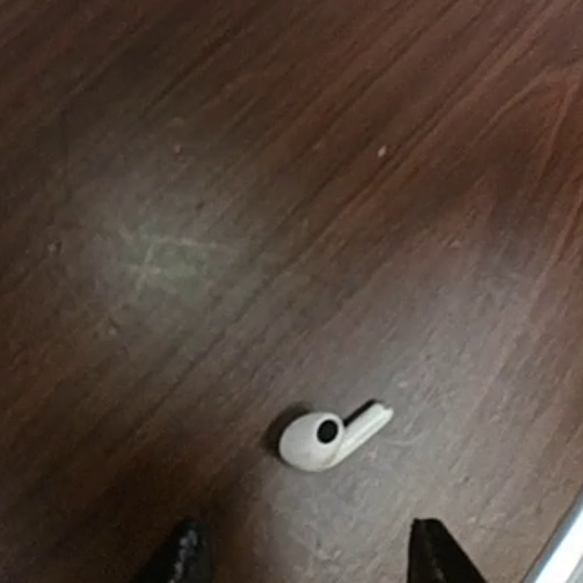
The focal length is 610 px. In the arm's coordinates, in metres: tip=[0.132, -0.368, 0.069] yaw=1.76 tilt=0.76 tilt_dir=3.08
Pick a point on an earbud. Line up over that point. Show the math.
Earbud: at (317, 439)
Going straight down, the gripper lands at: (257, 501)
Offset right in the picture ~ 0.013 m
Offset up in the picture ~ 0.018 m
Picture right, in the arm's axes = (cos(yaw), sin(yaw)) = (cos(1.76), sin(1.76)) = (-0.188, 0.982)
Picture up, in the arm's axes = (-sin(yaw), cos(yaw)) = (-0.982, -0.188)
Move = offset right * picture right + offset up * picture up = 0.013 * (-0.188, 0.982) + 0.018 * (-0.982, -0.188) = (-0.020, 0.009) m
Goal = tip + move = (0.132, -0.368) + (-0.020, 0.009) = (0.112, -0.359) m
Distance to move = sqrt((-0.020)**2 + 0.009**2) = 0.022 m
Lined up before the move (within 0.02 m)? 0.022 >= 0.02, so no
